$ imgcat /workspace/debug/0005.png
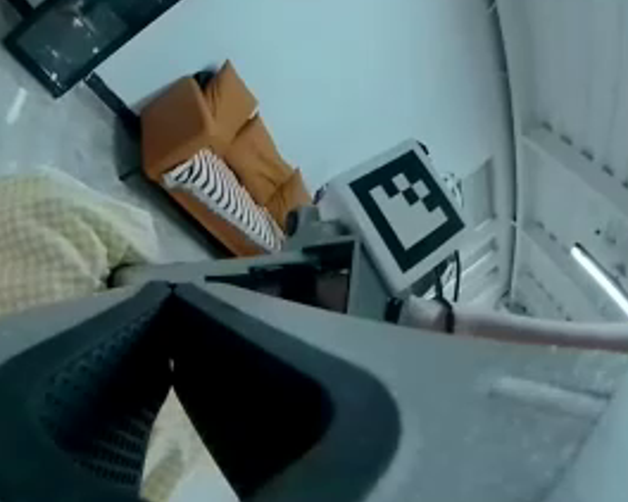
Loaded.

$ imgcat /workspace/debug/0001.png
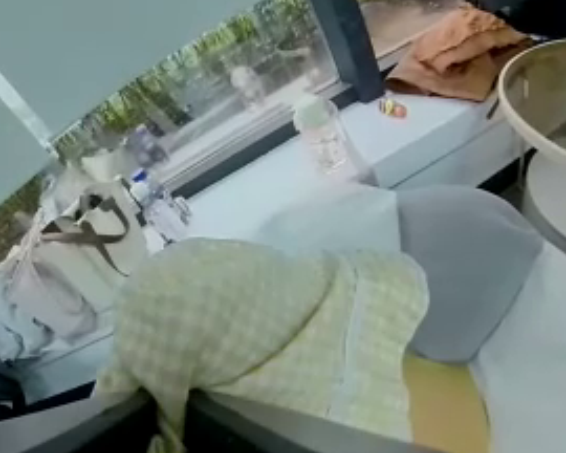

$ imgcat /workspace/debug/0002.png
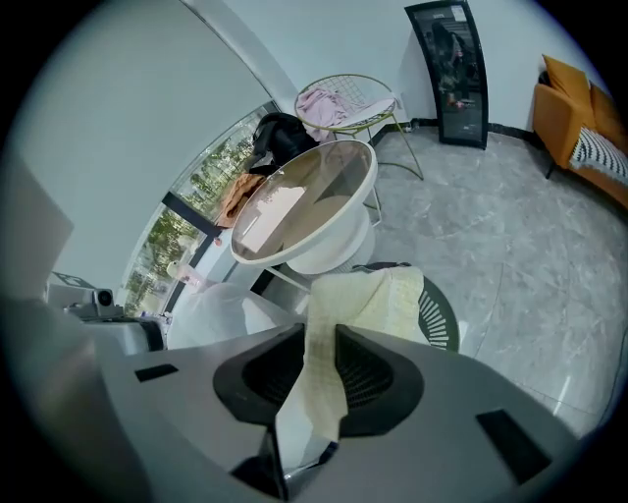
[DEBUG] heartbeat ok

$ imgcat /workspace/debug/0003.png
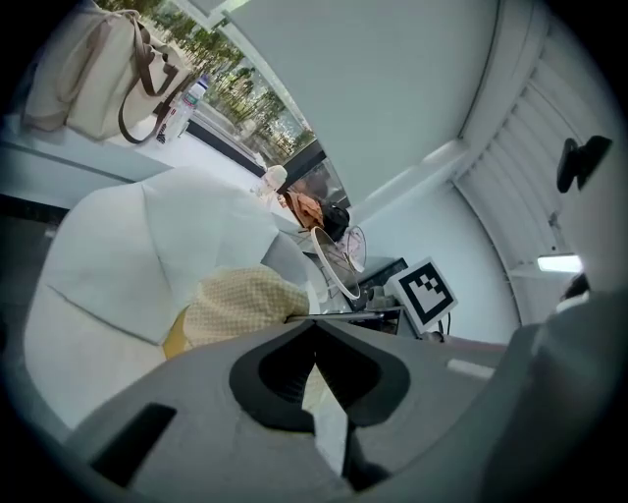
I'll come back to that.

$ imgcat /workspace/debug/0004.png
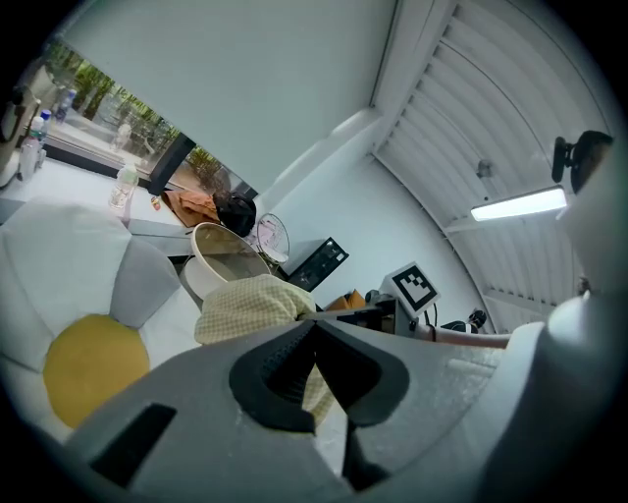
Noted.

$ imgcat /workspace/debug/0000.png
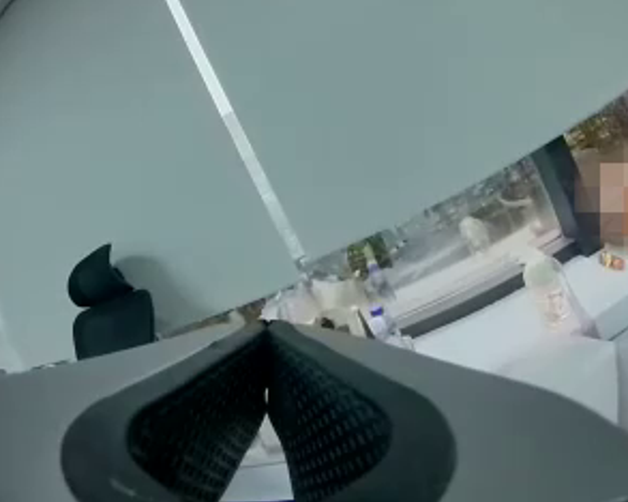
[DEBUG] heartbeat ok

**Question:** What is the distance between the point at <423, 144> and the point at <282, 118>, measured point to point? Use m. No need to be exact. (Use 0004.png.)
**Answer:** 2.1 m

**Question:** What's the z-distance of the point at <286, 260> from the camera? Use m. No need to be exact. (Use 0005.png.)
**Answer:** 0.2 m

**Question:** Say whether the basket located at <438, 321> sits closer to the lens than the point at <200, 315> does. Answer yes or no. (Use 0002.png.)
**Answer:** Yes

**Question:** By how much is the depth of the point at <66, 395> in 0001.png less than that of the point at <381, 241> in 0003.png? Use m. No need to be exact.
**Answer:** 1.6 m

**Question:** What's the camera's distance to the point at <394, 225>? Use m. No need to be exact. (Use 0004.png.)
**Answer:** 2.4 m

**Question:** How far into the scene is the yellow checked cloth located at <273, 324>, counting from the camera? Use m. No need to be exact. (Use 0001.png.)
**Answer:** 0.1 m

